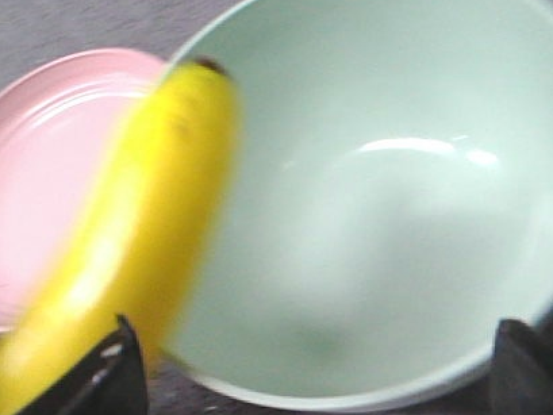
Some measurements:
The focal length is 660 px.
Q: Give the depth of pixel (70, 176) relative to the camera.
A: 43.9 cm.
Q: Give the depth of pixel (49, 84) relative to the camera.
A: 46.7 cm.
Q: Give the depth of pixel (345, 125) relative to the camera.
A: 34.1 cm.
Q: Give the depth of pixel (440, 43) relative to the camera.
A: 29.7 cm.
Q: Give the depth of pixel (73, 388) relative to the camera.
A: 9.4 cm.
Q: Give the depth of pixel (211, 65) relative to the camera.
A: 23.6 cm.
